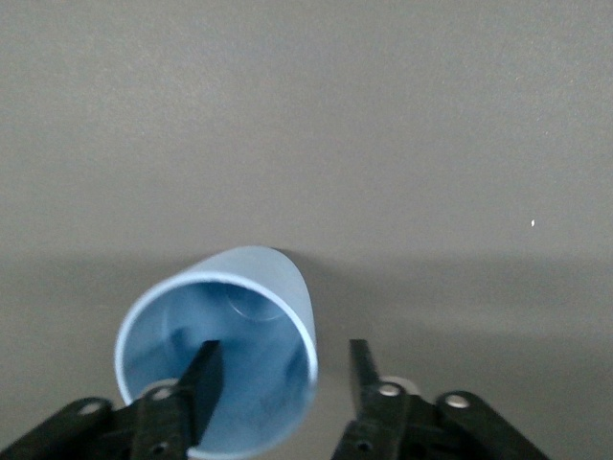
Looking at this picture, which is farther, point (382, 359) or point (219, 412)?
point (382, 359)

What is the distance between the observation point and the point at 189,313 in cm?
20.0

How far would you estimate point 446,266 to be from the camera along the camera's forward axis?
233 millimetres

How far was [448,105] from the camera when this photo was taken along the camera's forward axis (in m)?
0.217

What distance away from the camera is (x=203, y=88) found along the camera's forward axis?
0.226 metres

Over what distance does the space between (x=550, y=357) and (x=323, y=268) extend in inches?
6.20

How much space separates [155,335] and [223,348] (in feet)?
0.149

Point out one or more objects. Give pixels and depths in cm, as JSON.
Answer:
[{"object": "light-blue cup", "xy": [240, 317], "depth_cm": 23.6}]

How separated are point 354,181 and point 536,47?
0.415 feet

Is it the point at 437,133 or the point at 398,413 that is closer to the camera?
the point at 398,413

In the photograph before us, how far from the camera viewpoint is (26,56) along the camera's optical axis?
0.230m

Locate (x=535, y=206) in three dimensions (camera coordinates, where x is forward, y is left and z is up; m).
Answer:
(0.223, -0.137, 0.017)

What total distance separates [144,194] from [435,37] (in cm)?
20.1

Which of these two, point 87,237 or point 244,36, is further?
point 87,237

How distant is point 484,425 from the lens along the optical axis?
9.6 centimetres

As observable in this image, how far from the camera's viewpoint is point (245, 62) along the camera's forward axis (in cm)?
22.1

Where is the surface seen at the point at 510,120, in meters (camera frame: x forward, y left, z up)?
(0.216, -0.118, 0.067)

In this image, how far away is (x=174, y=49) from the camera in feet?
0.732
